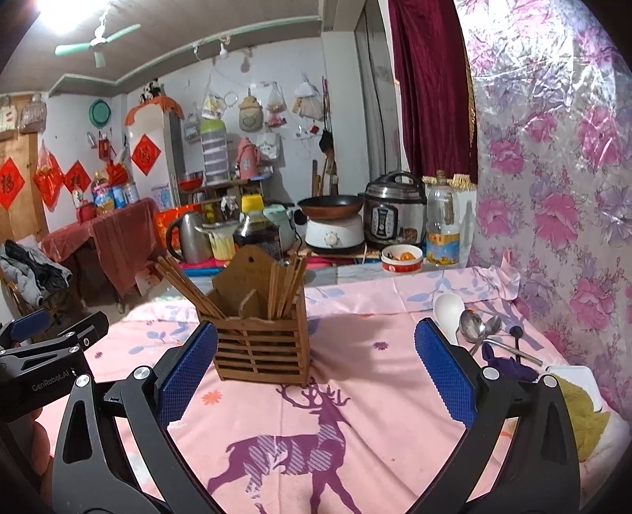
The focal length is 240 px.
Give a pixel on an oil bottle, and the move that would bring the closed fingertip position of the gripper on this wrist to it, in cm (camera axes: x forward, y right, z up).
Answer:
[442,225], offset (51.9, 36.9, 11.7)

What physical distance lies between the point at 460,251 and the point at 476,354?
0.41 meters

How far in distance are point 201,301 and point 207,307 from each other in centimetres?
1.2

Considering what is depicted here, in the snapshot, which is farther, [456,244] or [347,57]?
[347,57]

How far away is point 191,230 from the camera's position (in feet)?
3.11

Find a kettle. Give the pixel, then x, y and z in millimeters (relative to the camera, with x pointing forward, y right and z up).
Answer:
(189, 237), at (953, -549, 68)

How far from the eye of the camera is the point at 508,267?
1.557ft

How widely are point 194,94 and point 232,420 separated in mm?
2852

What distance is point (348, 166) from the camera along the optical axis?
2.13 m

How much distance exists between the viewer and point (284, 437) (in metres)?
0.23

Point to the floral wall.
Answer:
(553, 197)

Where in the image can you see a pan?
[330,204]

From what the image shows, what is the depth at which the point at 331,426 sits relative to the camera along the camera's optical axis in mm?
236

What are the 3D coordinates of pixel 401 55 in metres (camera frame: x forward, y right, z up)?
(0.763, 0.373, 0.869)

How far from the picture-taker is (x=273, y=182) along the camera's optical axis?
7.708 feet

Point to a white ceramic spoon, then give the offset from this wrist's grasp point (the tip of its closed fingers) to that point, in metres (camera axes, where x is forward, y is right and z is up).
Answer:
(448, 310), offset (0.287, 0.256, -0.075)

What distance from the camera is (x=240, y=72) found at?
1919 millimetres

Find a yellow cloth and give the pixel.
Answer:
(580, 403)

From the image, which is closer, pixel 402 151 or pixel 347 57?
pixel 402 151

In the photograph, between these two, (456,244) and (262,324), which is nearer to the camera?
(262,324)

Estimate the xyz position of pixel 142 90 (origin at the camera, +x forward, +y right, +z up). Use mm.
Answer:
(1884, -2129, 1975)

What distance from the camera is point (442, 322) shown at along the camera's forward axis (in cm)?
40.3

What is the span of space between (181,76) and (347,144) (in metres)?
2.06
